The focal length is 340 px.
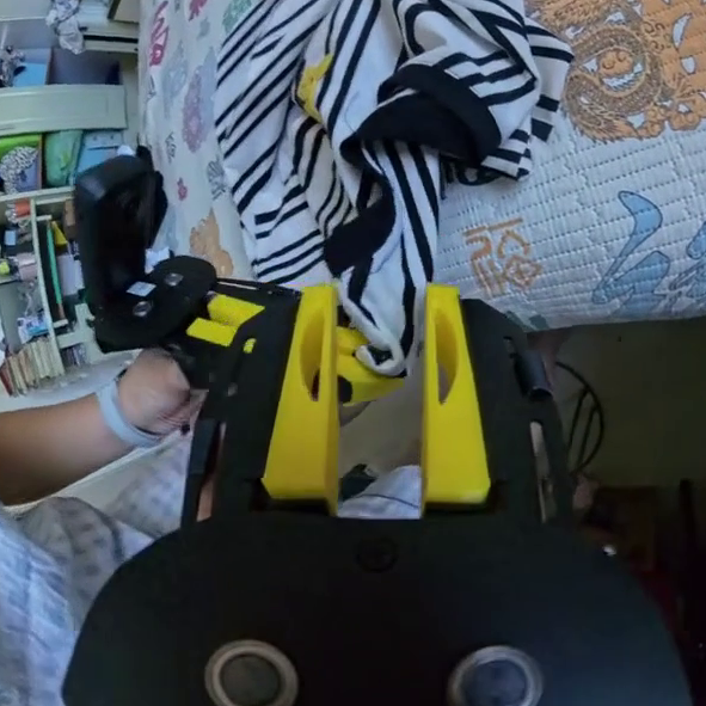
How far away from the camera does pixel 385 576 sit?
48 mm

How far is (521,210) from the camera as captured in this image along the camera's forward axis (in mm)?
206

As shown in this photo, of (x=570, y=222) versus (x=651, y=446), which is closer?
(x=570, y=222)

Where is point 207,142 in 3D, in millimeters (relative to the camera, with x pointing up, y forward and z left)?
(349, 479, 262)

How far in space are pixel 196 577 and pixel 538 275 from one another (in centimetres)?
25.7

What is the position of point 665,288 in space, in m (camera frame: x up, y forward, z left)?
(0.037, 0.172, -0.223)

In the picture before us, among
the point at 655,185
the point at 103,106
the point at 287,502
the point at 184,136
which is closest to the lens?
the point at 287,502

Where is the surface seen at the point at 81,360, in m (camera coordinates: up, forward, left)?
(-0.128, 2.002, 1.940)

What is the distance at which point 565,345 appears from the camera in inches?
25.26

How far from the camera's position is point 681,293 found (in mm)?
168

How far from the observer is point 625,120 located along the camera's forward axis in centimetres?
13.6

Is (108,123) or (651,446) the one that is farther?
(108,123)

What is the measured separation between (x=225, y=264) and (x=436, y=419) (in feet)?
1.78

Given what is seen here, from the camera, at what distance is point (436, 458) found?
6.8cm

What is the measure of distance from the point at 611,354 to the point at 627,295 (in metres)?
0.51

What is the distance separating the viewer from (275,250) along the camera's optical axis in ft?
1.27

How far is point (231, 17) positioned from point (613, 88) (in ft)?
1.86

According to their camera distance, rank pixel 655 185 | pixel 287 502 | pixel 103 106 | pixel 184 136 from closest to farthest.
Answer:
pixel 287 502 → pixel 655 185 → pixel 184 136 → pixel 103 106

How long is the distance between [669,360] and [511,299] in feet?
1.86

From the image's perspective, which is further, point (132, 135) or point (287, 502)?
point (132, 135)

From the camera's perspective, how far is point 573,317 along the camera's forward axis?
0.24m

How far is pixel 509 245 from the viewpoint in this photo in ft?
0.73

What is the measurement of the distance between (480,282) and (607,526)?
0.75 m
